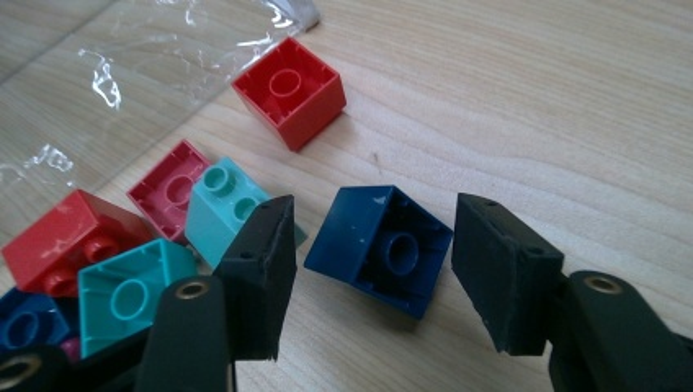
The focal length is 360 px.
> Zoomed in at the top of this image and scrolling down, which of the red block near [290, 89] or the teal toy brick near [123, 281] comes into view first?
the red block
> Trimming the picture strip by strip from its top, does the blue brick near [378, 249] survive longer than the red block near [290, 89]?
yes
> Reading the picture like a line of English text, which of the teal toy brick near [123, 281] or the red block near [290, 89] would you reach first?
the teal toy brick
> Which direction should the teal toy brick near [123, 281] be nudged, left or right, to bring it sideways toward the blue brick near [378, 249] in the picture?
right
